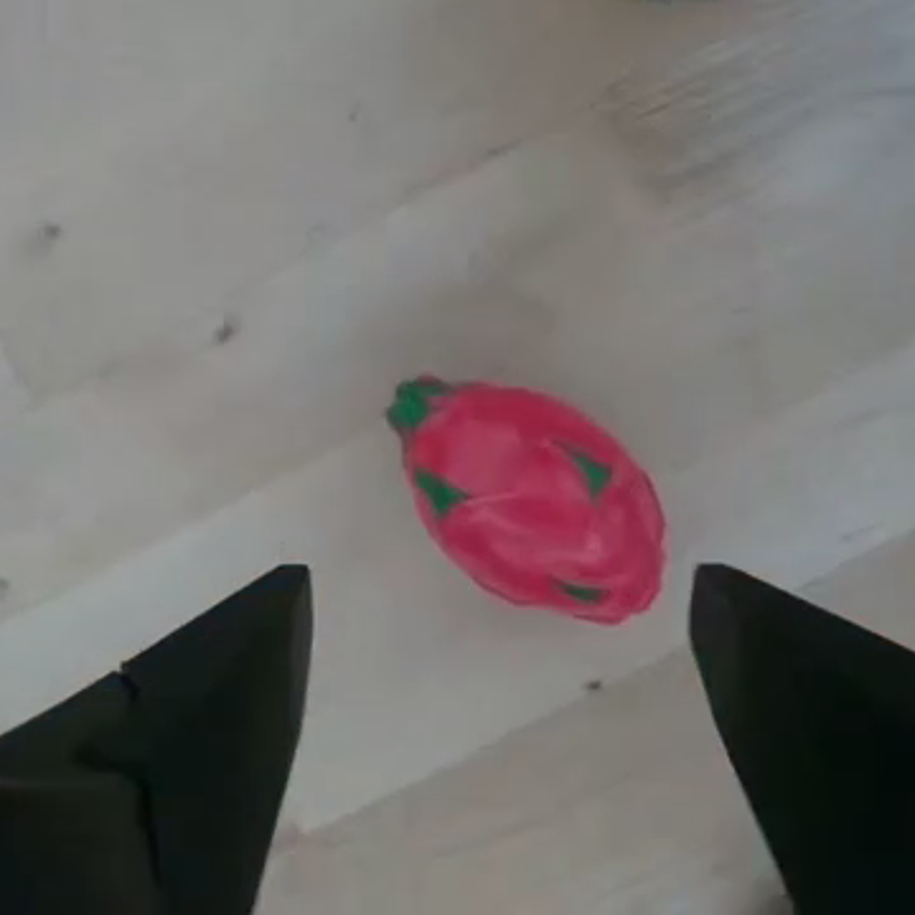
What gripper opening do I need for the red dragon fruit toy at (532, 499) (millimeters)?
61 millimeters

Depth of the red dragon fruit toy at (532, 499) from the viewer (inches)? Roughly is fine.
7 inches

